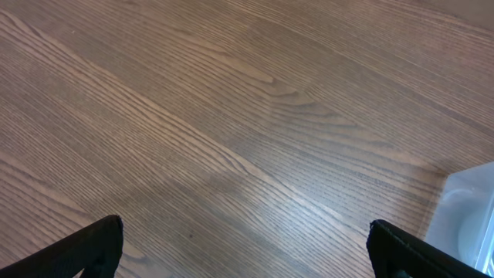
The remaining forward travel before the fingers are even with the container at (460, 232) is 14.8 centimetres.
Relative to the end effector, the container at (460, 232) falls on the right.
